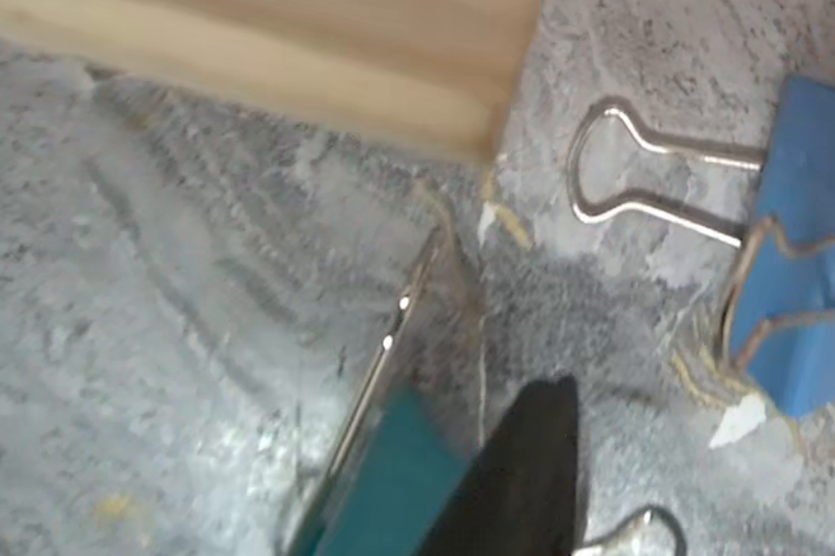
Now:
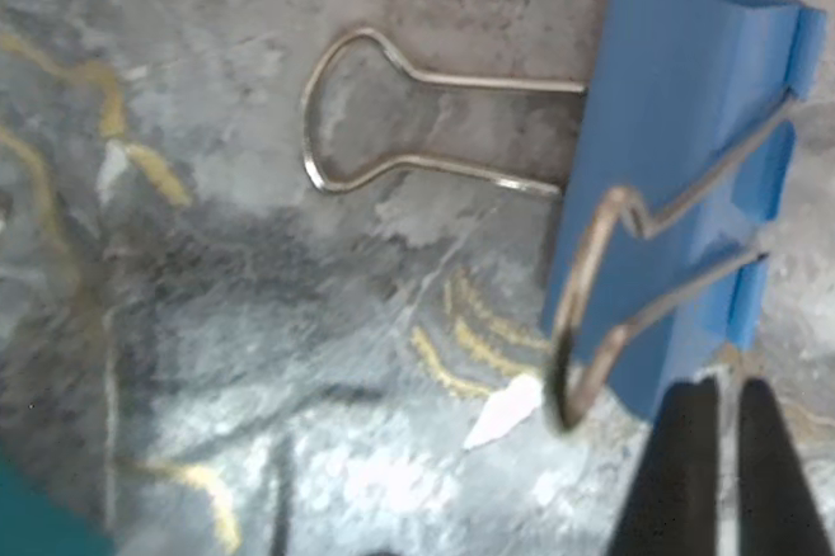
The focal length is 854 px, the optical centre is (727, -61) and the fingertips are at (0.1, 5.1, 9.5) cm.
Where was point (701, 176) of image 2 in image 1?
out of view
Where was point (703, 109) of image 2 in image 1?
out of view
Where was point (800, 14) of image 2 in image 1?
out of view
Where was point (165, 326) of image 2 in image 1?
[515, 331]
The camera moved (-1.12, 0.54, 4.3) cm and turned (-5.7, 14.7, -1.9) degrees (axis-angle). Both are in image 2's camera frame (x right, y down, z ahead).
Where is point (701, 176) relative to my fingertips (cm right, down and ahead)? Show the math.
In image 1: out of view, so can't triangulate
Depth by eye ~ 11.0 cm
Right of the camera ~ -0.3 cm
Down from the camera ~ 2.8 cm
From the fingertips = (right, down, depth) - fingertips = (-0.3, 2.8, 11.0) - (0.1, 5.1, 9.5) = (-0.4, -2.3, 1.5) cm
Between the fingers? no
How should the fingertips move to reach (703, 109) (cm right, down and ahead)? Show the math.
In image 1: out of view, so can't triangulate
Depth by eye ~ 10.9 cm
Right of the camera ~ -0.3 cm
Down from the camera ~ 2.0 cm
From the fingertips = (right, down, depth) - fingertips = (-0.3, 2.0, 10.9) - (0.1, 5.1, 9.5) = (-0.4, -3.1, 1.4) cm
Between the fingers? no
